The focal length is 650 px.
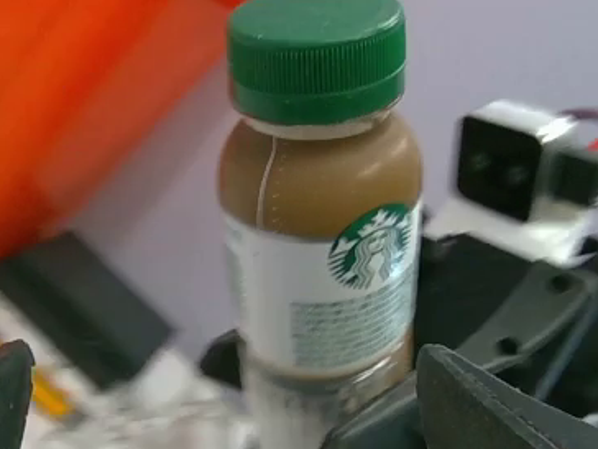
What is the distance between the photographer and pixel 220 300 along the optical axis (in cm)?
75.6

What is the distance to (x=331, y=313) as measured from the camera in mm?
167

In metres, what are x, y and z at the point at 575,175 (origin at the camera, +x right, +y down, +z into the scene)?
(0.111, -0.019, 0.269)

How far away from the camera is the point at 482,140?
0.28 m

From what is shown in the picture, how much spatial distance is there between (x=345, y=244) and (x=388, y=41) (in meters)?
0.05

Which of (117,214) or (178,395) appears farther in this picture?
(117,214)

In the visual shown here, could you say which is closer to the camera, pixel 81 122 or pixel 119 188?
pixel 81 122

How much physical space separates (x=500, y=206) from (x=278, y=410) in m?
0.15

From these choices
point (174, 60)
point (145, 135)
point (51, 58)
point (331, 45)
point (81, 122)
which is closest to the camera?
point (331, 45)

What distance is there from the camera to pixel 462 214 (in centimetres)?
29.6

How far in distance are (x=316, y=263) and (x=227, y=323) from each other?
618 millimetres

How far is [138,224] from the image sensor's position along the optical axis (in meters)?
0.75

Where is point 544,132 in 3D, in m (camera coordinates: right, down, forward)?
(0.097, -0.036, 0.266)

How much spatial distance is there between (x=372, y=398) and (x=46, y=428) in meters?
0.41

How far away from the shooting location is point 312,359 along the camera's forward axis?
17.6 cm

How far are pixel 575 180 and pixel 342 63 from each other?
0.17 m

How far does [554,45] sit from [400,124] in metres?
0.56

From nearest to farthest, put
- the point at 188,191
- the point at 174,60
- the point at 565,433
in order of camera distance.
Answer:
1. the point at 565,433
2. the point at 174,60
3. the point at 188,191

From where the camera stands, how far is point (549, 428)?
0.10 m

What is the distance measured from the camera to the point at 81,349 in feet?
1.90

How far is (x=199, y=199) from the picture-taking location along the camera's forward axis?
0.73m

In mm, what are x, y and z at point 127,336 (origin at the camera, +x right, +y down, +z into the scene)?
(-163, 106, 594)
